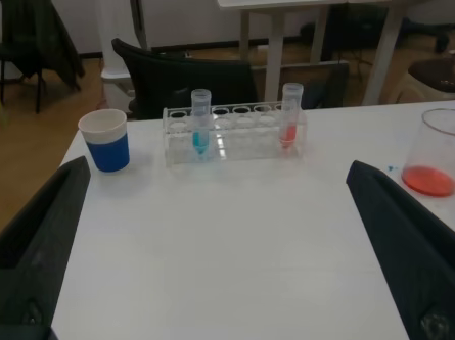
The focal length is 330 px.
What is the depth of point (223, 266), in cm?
40.6
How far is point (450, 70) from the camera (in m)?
1.386
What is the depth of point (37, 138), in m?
2.094
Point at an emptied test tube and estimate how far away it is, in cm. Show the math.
Position in the image: (291, 91)
Edges: (288, 147), (293, 82)
Size in pixels = sqrt((293 - 288)^2 + (147 - 82)^2) = 65 px
Actual size ≈ 10.6 cm
Depth = focal length * actual size / size in pixels = 330 * 10.6 / 65 = 53.8 cm
